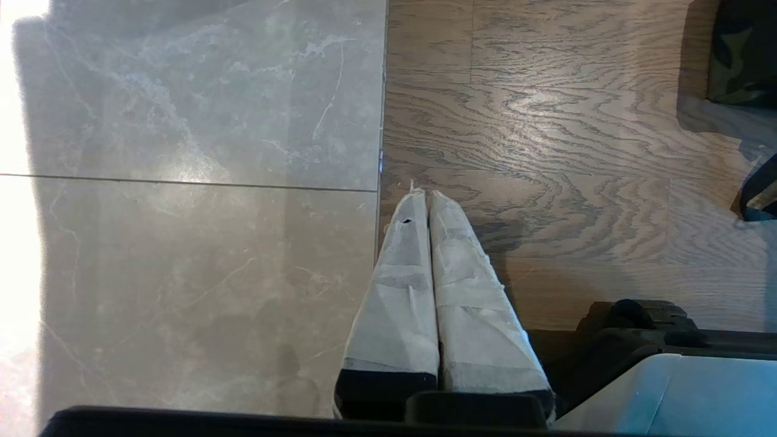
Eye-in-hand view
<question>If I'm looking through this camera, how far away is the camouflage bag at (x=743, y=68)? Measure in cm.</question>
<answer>51.4</answer>
